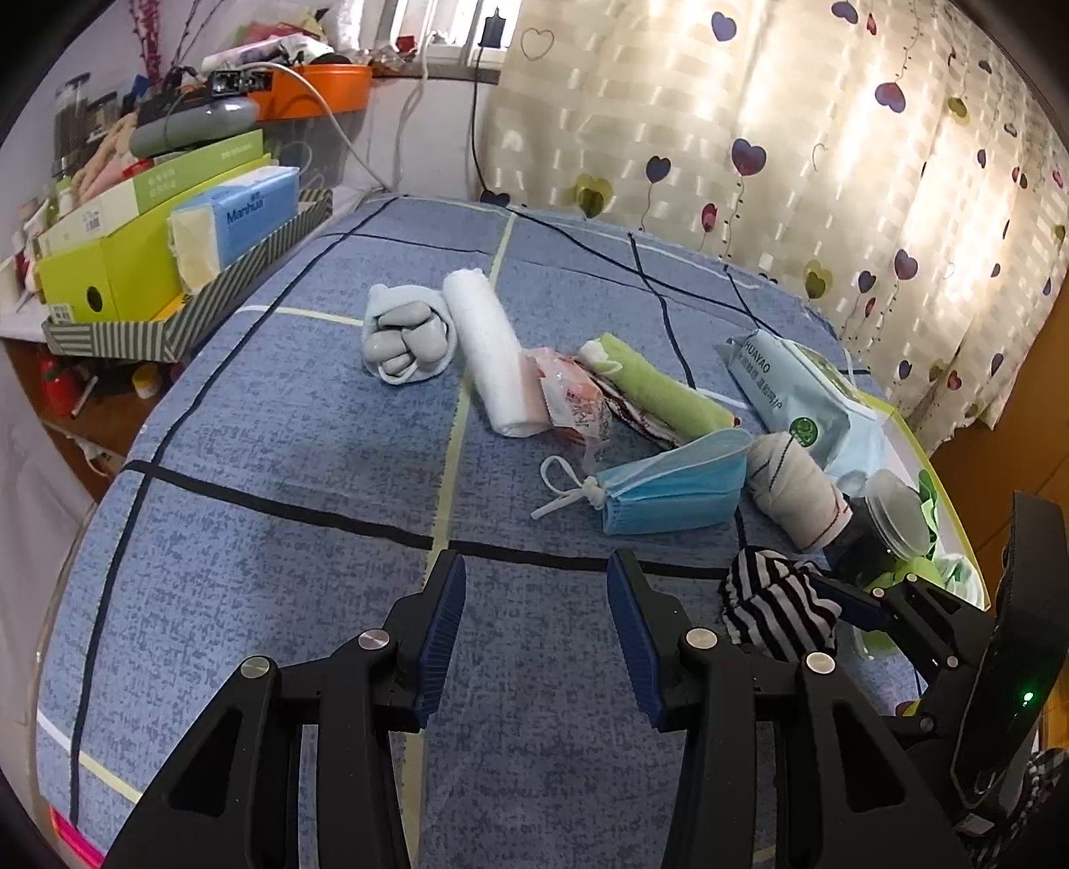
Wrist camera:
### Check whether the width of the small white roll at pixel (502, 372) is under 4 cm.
Yep.

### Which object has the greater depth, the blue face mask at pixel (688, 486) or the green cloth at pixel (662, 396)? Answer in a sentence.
Ranking the blue face mask at pixel (688, 486) and the green cloth at pixel (662, 396) by depth, the farther comes out as the green cloth.

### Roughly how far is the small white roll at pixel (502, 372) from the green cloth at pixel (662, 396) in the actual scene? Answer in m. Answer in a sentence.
In the real scene, the small white roll at pixel (502, 372) and the green cloth at pixel (662, 396) are separated by 0.093 m, point to point.

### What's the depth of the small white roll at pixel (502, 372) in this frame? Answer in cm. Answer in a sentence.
The small white roll at pixel (502, 372) is at a depth of 20.3 cm.

